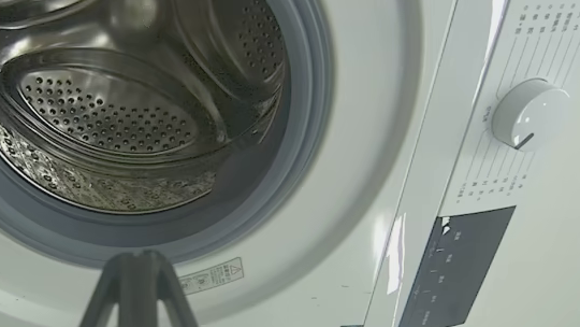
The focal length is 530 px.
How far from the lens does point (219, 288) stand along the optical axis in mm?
523

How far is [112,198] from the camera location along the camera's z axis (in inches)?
19.69

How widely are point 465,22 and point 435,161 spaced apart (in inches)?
4.57

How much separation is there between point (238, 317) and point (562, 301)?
0.373m

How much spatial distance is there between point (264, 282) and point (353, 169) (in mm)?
141

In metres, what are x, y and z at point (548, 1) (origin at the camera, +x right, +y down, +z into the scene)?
(0.188, -0.119, 0.463)

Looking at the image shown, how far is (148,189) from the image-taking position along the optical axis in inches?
19.87

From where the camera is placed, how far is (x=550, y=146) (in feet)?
1.760

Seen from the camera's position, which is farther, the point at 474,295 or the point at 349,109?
the point at 474,295

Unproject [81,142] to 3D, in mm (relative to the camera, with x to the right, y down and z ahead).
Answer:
(-196, -22, 478)

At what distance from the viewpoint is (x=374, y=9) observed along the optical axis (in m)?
0.430

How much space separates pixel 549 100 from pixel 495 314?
10.18 inches

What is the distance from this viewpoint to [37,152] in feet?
1.520

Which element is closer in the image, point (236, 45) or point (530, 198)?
point (236, 45)

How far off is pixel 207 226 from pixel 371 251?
0.156m

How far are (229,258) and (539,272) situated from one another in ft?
1.101

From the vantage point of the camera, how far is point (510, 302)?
0.629m

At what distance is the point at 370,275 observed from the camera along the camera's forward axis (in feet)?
1.771

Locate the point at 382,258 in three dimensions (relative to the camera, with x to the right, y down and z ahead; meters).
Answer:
(0.086, 0.092, 0.534)

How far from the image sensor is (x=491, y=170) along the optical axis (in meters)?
0.524
